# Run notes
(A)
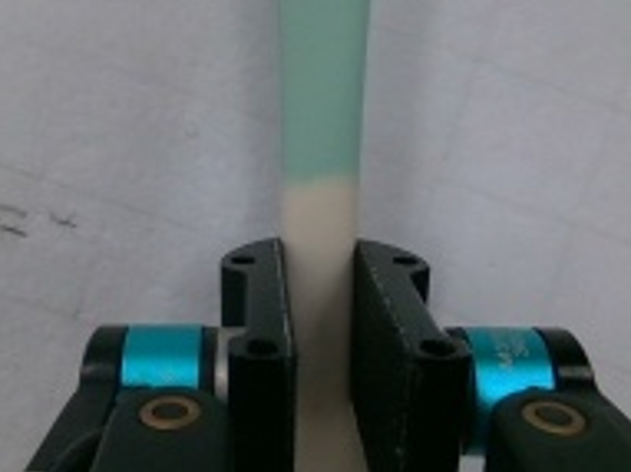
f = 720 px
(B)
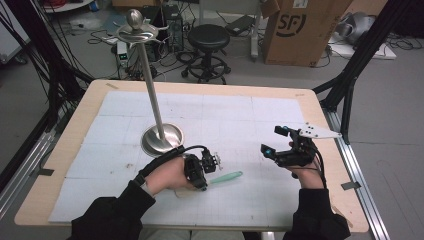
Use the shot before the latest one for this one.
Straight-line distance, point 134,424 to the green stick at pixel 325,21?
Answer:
2.4 inches
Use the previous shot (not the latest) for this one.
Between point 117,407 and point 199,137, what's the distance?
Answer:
2.2 inches
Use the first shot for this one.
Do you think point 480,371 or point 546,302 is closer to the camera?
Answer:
point 480,371
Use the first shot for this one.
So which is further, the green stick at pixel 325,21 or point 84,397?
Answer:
the green stick at pixel 325,21
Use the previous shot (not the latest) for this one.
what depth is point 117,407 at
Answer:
2.7 inches
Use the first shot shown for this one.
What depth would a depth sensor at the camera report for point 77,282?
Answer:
4.4 inches
